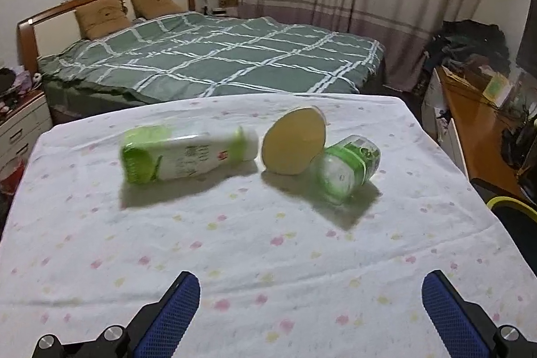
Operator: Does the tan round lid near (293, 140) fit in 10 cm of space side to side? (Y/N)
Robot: Y
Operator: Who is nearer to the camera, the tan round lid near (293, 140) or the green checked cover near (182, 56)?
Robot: Should be the tan round lid.
